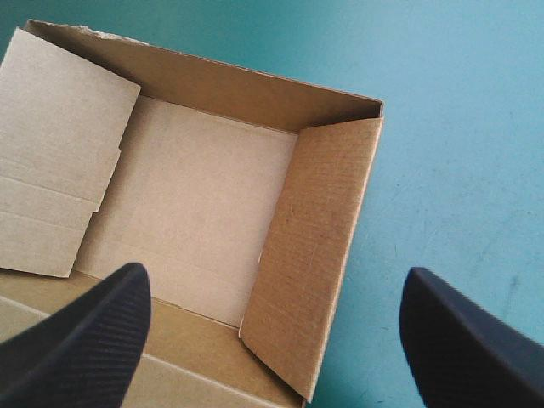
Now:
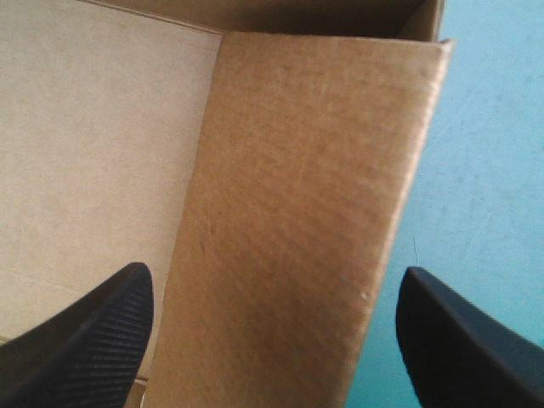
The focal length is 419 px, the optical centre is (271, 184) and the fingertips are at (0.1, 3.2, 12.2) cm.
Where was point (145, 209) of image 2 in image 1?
[247, 221]
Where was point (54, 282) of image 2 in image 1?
[190, 263]
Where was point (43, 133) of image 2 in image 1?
[198, 180]
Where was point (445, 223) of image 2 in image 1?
[411, 235]
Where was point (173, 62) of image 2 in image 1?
[270, 147]
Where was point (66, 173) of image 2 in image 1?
[207, 201]
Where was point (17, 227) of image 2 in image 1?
[175, 230]
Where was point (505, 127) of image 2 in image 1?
[439, 184]
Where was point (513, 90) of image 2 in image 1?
[441, 166]
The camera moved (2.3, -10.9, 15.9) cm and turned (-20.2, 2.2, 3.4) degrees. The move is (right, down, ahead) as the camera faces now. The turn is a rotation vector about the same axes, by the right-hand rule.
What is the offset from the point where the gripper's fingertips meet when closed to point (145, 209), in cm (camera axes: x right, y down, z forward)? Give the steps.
Match in image 1: (247, 221)
Lens distortion: small
Corrected for the turn = (247, 221) rotated by (20.2, -2.2, -3.4) degrees = (227, 72)
Parallax in y = 72 − 209 = -137 px
Pixels from centre = 72 − 184 = -112 px
Depth = (focal length × move down − pixels from centre × move ahead) ÷ parallax = (419 × (-10.9) − (-112) × 15.9) ÷ (-137) = (-4567.1 − (-1780.8)) ÷ (-137) = -2786.3 ÷ (-137) = 20.3 cm
Right of the camera = (x − centre x) × depth ÷ focal length = (145 − 271) × 20.3 ÷ 419 = -6.1 cm
Down from the camera = (y − centre y) × depth ÷ focal length = (209 − 184) × 20.3 ÷ 419 = 1.2 cm
Offset = (right, down, depth) − fingertips = (-6.1, 1.2, 20.3) − (0.1, 3.2, 12.2) = (-6.2, -2.0, 8.1) cm
Would closing now pinch that exact spot? no
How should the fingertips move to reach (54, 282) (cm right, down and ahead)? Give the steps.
Match in image 1: (190, 263)
Lens distortion: small
Corrected for the turn = (190, 263) rotated by (20.2, -2.2, -3.4) degrees = (174, 119)
Parallax in y = 119 − 282 = -163 px
Pixels from centre = 119 − 184 = -65 px
Depth = (focal length × move down − pixels from centre × move ahead) ÷ parallax = (419 × (-10.9) − (-65) × 15.9) ÷ (-163) = (-4567.1 − (-1033.5)) ÷ (-163) = -3533.6 ÷ (-163) = 21.7 cm
Right of the camera ≈ -11.1 cm
Down from the camera ≈ 5.0 cm
Offset = (right, down, depth) − fingertips = (-11.1, 5.0, 21.7) − (0.1, 3.2, 12.2) = (-11.2, 1.8, 9.5) cm
Would closing now pinch that exact spot? no
